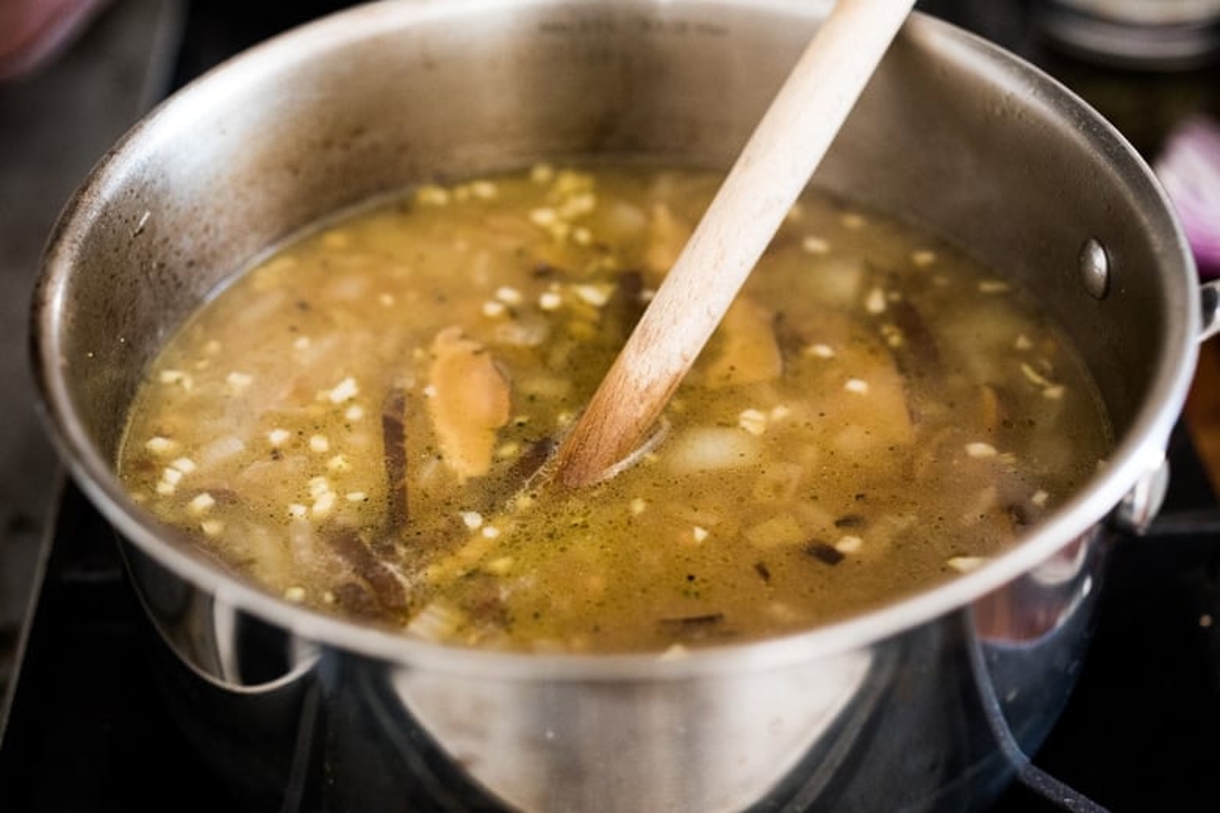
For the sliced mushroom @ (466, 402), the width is two centimetres.
